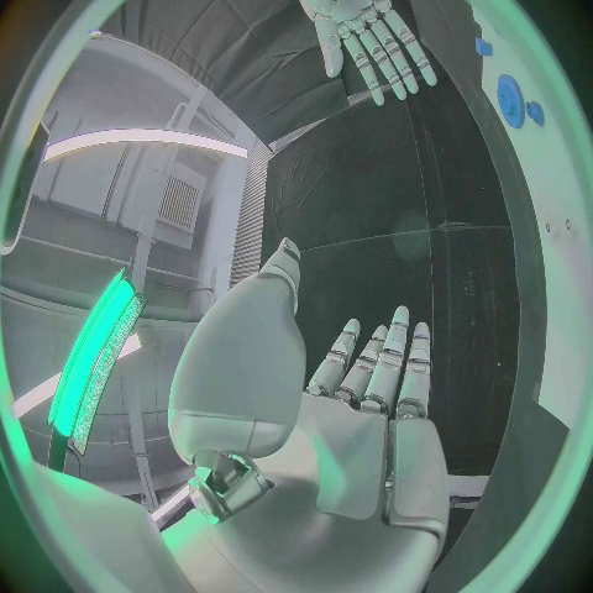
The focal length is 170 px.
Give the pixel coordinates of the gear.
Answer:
(509, 98)

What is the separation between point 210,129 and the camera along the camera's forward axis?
5.728 feet

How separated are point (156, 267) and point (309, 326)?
1.991 meters

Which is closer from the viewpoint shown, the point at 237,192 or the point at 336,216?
the point at 336,216

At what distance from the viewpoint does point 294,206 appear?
0.994 meters

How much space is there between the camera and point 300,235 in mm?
940

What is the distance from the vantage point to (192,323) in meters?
1.654

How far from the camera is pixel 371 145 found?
65.7 cm

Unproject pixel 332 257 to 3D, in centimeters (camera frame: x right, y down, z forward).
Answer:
(16.1, -15.0, 78.9)

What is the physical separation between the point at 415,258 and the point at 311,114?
3.121 feet

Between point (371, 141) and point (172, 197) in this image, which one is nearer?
point (371, 141)

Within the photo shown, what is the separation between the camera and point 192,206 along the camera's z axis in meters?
1.810

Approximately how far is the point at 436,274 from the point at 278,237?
2.928 feet

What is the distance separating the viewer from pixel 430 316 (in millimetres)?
498

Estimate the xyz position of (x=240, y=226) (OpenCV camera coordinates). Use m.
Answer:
(-0.566, -0.536, 1.499)

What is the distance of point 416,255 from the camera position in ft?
1.777

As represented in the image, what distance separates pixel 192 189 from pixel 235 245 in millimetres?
1069

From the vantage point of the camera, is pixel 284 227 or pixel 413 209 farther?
pixel 284 227
